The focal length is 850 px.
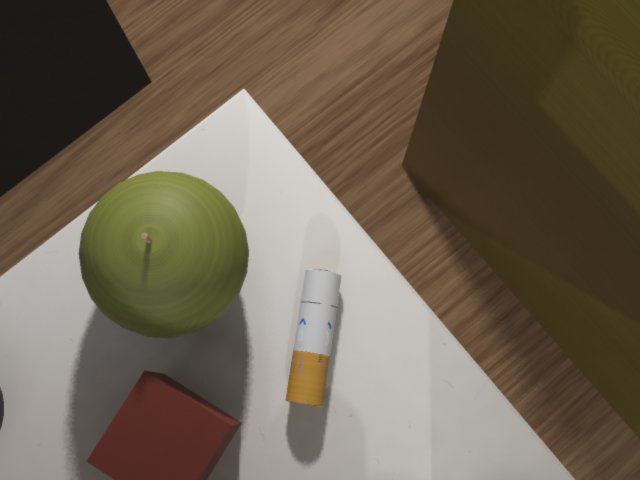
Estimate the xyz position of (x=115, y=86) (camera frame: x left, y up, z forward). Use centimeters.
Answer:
(24.8, 18.6, 103.3)

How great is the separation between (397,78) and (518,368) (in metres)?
0.392

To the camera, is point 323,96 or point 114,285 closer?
point 114,285

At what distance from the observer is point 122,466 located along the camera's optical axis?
372 millimetres

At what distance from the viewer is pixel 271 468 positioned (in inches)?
16.39

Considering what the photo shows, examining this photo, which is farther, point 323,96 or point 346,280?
point 323,96

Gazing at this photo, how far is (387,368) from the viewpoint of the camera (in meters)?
0.425

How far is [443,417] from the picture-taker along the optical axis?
42.0cm

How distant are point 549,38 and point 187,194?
288 millimetres

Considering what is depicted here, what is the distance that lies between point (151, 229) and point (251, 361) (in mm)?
97

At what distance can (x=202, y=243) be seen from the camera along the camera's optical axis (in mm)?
369

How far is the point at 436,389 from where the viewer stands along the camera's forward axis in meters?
0.423

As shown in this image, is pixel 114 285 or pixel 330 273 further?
pixel 330 273

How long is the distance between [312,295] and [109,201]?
106 mm

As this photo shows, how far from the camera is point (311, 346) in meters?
0.409

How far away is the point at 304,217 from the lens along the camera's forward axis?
17.29 inches

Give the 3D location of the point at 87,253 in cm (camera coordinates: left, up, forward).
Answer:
(10.2, -0.6, 37.5)

